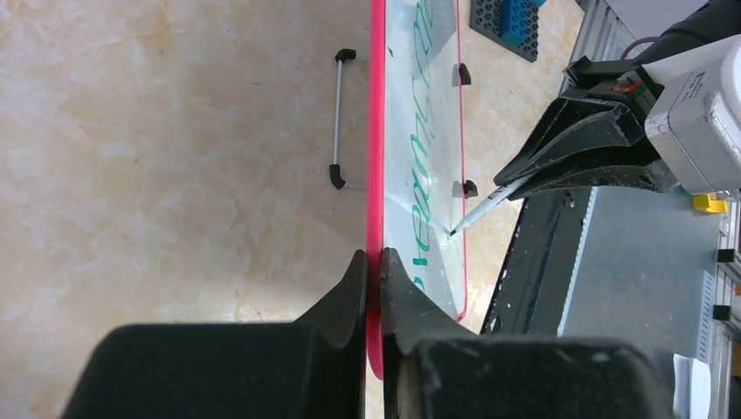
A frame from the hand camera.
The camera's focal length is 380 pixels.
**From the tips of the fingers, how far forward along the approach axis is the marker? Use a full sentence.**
Along the tool axis, the marker sits beyond the tool tip by 121 millimeters.

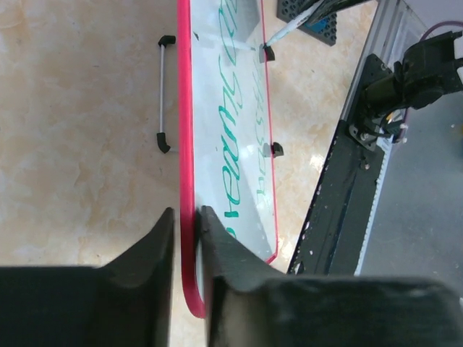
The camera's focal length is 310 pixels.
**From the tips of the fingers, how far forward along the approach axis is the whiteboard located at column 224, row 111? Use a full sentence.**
Along the tool axis, the whiteboard sits beyond the tool tip by 78 millimeters.

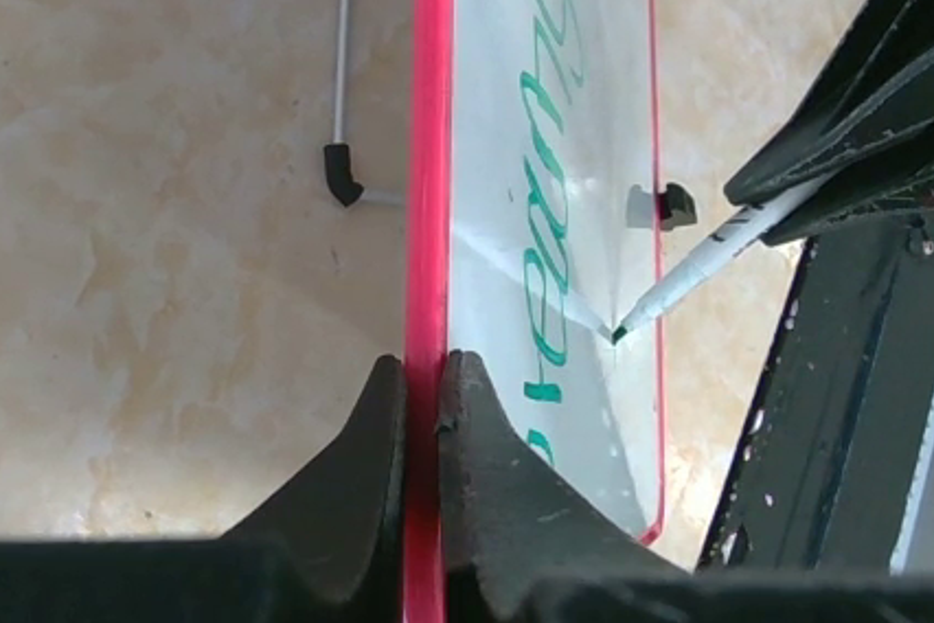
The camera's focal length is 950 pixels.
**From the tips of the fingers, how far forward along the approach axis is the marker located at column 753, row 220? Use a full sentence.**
Along the tool axis, the marker located at column 753, row 220 sits beyond the tool tip by 109 millimeters.

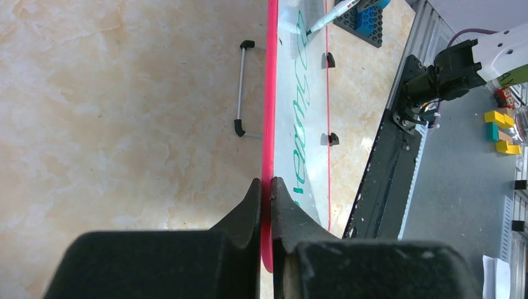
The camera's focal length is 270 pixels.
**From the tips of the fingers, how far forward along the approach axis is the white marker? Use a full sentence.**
Along the tool axis, the white marker sits beyond the tool tip by 189 millimeters.

